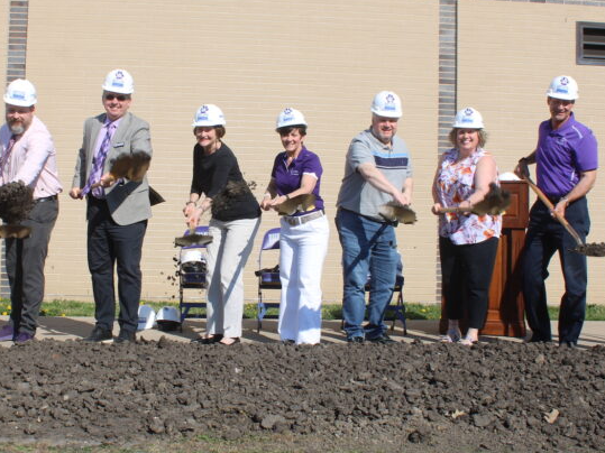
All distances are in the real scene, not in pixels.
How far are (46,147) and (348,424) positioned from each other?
11.0 ft

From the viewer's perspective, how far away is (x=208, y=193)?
692 centimetres

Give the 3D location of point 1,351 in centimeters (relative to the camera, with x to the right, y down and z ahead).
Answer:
(-198, 83, 585)

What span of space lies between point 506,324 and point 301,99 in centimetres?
443

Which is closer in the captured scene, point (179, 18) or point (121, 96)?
point (121, 96)

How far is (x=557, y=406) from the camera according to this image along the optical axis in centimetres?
517

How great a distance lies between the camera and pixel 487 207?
6.89 meters

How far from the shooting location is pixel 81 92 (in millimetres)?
11023

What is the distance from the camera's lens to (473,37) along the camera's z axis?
11.8 meters

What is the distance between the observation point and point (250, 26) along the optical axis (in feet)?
37.1

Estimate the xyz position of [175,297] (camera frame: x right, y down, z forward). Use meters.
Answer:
(-1.56, 0.88, 11.10)

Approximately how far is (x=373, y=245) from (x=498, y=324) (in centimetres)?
174

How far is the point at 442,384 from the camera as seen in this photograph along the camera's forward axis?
5.43m

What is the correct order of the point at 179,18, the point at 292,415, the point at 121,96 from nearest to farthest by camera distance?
the point at 292,415 → the point at 121,96 → the point at 179,18

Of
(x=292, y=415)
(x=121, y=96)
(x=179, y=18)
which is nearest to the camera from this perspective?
(x=292, y=415)

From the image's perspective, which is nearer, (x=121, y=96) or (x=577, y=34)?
(x=121, y=96)

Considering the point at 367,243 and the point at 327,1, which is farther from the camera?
the point at 327,1

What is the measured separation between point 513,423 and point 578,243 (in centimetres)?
246

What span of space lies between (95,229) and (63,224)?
4.40 m

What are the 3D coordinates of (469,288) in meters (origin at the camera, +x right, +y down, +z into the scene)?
(1.28, 0.48, 7.13)

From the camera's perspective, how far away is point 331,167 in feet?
37.5

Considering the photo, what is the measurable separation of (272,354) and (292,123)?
5.98ft

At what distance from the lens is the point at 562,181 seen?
23.6 ft
